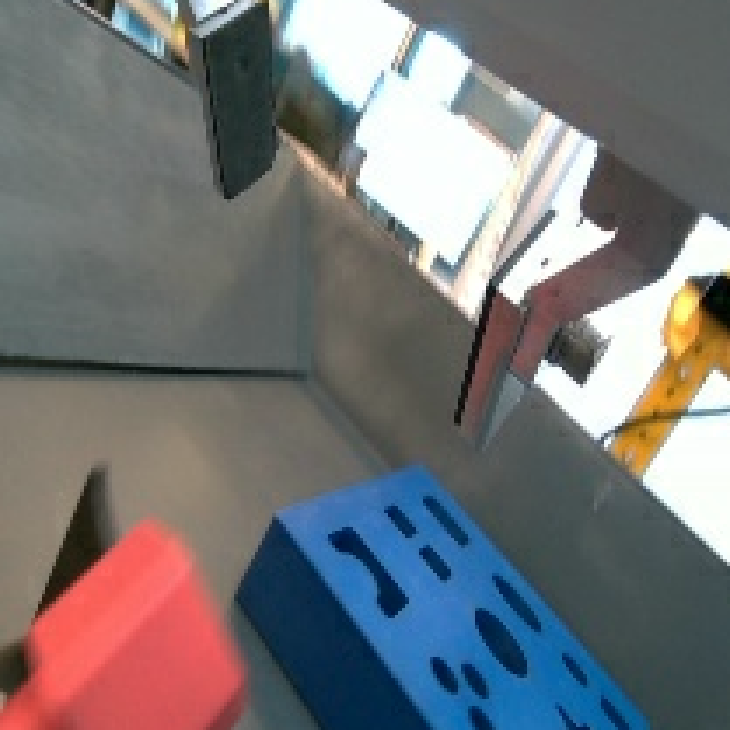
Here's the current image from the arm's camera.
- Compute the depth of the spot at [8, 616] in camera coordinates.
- 8.6 inches
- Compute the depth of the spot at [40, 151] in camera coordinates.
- 14.0 inches
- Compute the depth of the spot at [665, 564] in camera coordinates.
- 19.9 inches
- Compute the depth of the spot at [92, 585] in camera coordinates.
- 6.0 inches
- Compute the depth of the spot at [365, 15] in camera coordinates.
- 61.3 inches
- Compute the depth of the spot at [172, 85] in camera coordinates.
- 18.9 inches
